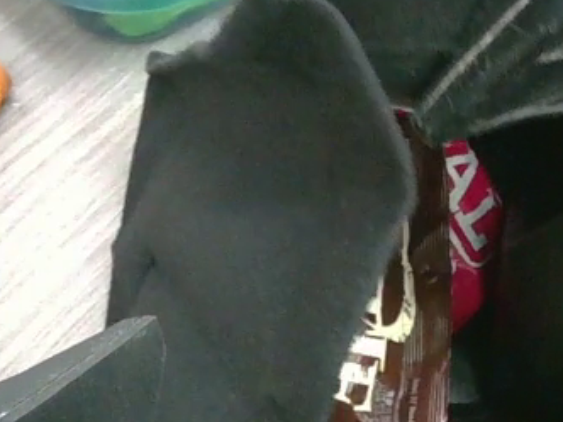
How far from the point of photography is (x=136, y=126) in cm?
49.8

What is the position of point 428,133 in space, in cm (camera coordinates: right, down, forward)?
(3.8, -2.0, 18.3)

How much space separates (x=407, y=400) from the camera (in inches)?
14.10

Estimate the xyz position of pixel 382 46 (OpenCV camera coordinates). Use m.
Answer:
(0.022, -0.035, 0.156)

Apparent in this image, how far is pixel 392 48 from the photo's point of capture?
158 mm

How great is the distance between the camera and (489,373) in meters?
0.388

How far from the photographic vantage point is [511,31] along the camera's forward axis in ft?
0.516

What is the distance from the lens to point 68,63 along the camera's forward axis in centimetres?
52.1

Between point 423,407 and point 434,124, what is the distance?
0.216 meters

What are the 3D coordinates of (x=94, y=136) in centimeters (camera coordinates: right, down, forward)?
(-11.8, -4.7, 49.6)

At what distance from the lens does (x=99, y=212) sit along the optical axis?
472 mm

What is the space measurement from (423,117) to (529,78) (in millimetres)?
27

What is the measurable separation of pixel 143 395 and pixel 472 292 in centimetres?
27.6

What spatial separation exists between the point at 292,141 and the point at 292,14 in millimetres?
28

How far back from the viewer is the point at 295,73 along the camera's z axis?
14.2 cm

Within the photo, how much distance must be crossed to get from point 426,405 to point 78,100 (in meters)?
0.305

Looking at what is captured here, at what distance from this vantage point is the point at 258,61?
0.147m
